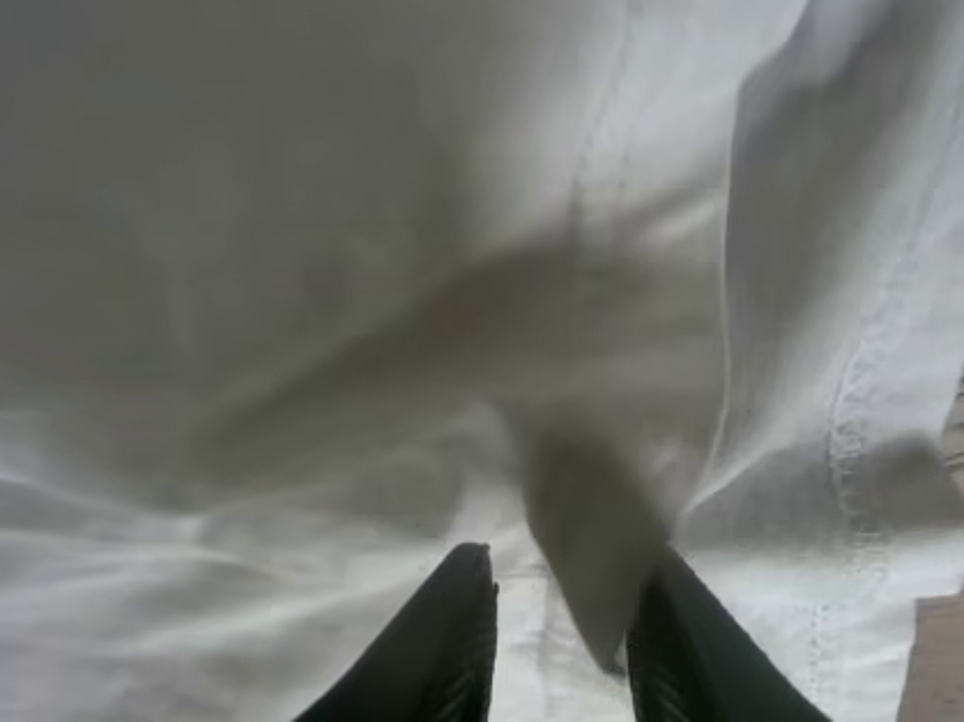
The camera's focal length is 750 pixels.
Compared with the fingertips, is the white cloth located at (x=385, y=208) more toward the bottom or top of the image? top
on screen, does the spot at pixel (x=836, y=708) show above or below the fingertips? below
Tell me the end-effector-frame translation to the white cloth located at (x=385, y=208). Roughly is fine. left: 24 mm, up: 41 mm, forward: 25 mm
